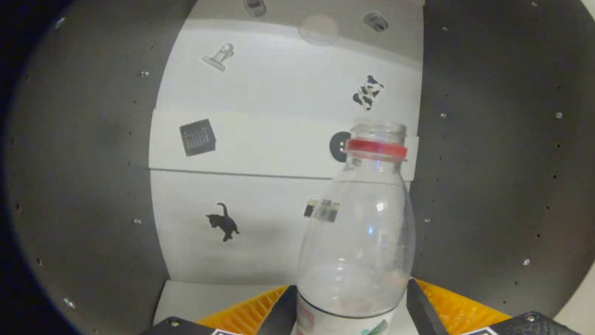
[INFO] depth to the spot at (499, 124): 0.174 meters.
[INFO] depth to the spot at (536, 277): 0.104 meters.
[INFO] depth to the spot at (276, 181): 0.276 meters.
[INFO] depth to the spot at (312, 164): 0.282 meters.
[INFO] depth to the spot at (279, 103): 0.268 meters.
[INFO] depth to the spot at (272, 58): 0.260 meters.
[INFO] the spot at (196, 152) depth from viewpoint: 0.254 meters.
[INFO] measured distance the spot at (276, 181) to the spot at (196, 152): 0.104 meters.
